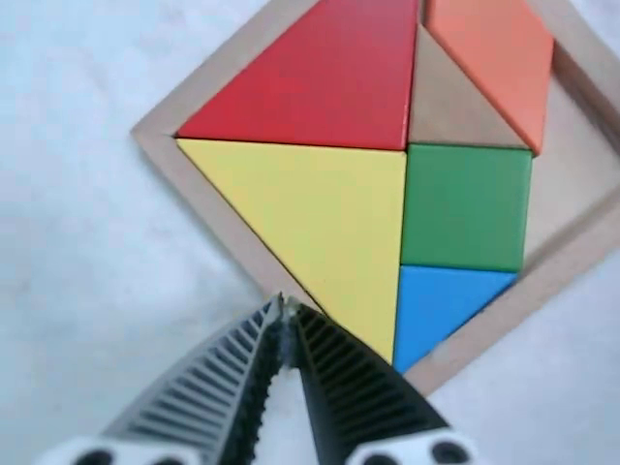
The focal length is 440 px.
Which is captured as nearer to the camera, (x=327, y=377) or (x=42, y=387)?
(x=327, y=377)

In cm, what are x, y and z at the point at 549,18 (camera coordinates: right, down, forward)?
(6.6, -5.5, 11.6)

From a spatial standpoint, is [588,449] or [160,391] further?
[588,449]

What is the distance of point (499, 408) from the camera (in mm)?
131

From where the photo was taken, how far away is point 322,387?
9.6cm

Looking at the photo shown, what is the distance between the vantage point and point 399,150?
0.390ft

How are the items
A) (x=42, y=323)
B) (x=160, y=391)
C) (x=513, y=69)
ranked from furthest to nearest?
(x=42, y=323) > (x=513, y=69) > (x=160, y=391)

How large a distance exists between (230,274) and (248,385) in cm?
4.4

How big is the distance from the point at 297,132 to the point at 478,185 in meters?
0.05

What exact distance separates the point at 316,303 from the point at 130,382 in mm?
65

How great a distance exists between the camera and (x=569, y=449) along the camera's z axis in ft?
0.43

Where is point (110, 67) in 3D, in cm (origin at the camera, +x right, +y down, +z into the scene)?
(-5.5, -4.7, 13.0)

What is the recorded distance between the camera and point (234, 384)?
9.5 centimetres

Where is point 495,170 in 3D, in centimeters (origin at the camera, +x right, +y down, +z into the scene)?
(5.2, -1.5, 11.7)

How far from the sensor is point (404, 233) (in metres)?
0.12

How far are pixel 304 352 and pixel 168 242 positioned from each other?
0.181ft

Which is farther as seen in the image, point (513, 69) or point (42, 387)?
point (42, 387)

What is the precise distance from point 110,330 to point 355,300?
7.6 cm

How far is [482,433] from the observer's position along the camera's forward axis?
132 millimetres

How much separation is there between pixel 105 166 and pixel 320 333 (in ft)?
0.27

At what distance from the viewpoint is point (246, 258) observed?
124 millimetres

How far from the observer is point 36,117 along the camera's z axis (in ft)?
0.44

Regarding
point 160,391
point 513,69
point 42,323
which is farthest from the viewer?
point 42,323
